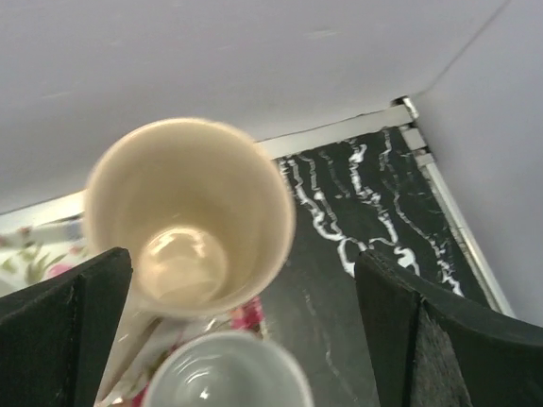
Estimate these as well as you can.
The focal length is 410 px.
Prompt: Report the depth value at the surface at x=185, y=54. [inches] Reply in plain English.
Response: The distance from the camera to the surface at x=185, y=54 comes out to 9.4 inches.

Prompt: whats closer to the camera the surface at x=381, y=0 or the surface at x=185, y=155
Reply in plain English.
Response: Weighing the surface at x=381, y=0 against the surface at x=185, y=155 for camera distance, the nearer is the surface at x=185, y=155.

Prompt: How far does the camera sit from the surface at x=449, y=296 (inches)? Reply in plain English.
Response: The range from the camera to the surface at x=449, y=296 is 3.8 inches.

Prompt: camera to the surface at x=438, y=81 distance pls
[inches] Reply in plain English.
Response: The distance from the camera to the surface at x=438, y=81 is 16.1 inches.

Prompt: Hey, which is nearer the camera, the surface at x=437, y=400 or the surface at x=528, y=135? Reply in plain English.
Response: Of the surface at x=437, y=400 and the surface at x=528, y=135, the shallower in depth is the surface at x=437, y=400.

Prompt: How far would I have to move to get from the surface at x=437, y=400 to the surface at x=185, y=155 in a straight line (inches)? Reply in plain English.
Response: Straight-line distance, the surface at x=437, y=400 to the surface at x=185, y=155: 6.1 inches.

Prompt: What's the distance between the surface at x=528, y=135 and the surface at x=449, y=296 (inches)? Reply in plain English.
Response: The surface at x=528, y=135 and the surface at x=449, y=296 are 12.0 inches apart.

